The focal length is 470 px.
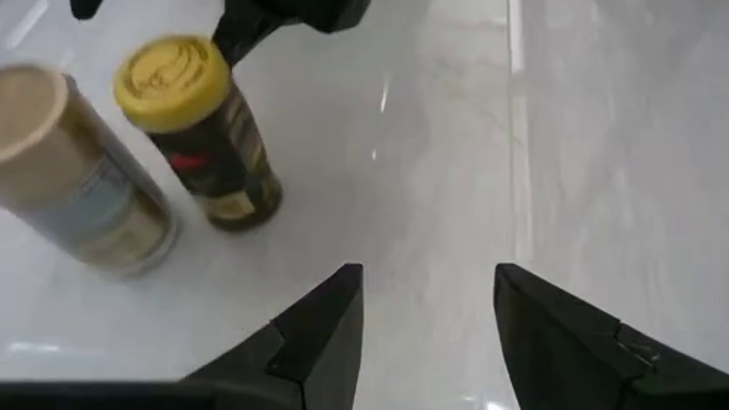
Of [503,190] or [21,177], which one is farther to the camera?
[503,190]

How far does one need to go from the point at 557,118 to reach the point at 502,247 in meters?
0.105

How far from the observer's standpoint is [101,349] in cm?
25.6

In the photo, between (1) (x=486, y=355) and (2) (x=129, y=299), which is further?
(2) (x=129, y=299)

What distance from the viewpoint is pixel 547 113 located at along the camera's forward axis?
31.0 cm

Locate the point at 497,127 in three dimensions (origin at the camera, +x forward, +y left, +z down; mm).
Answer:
(307, -88, -51)

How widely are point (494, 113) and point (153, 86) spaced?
20.9cm

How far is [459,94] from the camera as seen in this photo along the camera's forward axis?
0.325m

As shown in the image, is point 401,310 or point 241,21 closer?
point 241,21

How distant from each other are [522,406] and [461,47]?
1.012ft

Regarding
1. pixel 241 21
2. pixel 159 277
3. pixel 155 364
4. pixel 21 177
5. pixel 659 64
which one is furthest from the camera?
pixel 659 64

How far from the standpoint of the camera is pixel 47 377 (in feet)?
0.825

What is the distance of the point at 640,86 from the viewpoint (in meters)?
0.314

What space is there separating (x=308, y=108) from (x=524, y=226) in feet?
0.544

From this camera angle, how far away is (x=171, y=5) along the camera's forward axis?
16.11 inches

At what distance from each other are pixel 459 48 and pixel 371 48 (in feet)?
0.220

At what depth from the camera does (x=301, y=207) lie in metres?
0.289

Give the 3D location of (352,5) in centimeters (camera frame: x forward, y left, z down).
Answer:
(20.6, 0.5, -8.7)

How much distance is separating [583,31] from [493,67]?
0.081 metres

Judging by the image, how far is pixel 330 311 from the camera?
0.263 ft

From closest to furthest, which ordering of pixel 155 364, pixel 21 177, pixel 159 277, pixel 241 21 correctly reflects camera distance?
pixel 21 177 → pixel 241 21 → pixel 155 364 → pixel 159 277

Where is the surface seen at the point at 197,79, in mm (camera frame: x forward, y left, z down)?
(202, 70, -53)

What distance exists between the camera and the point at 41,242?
0.969 ft
